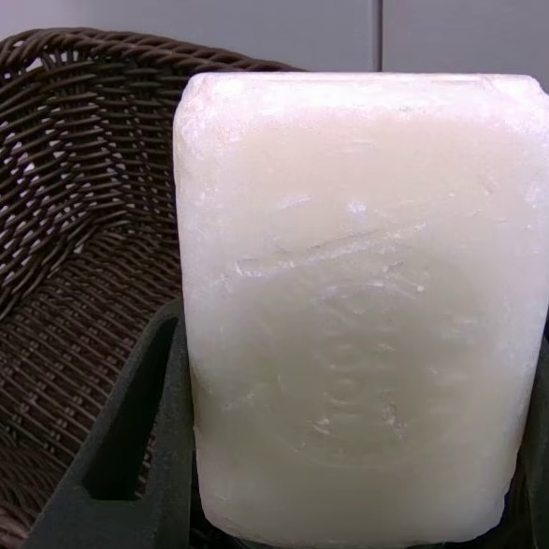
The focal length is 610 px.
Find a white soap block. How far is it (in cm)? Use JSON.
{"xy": [372, 185], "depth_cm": 9.1}
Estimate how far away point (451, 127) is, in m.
0.089
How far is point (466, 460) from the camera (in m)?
0.109
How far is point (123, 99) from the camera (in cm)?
28.3
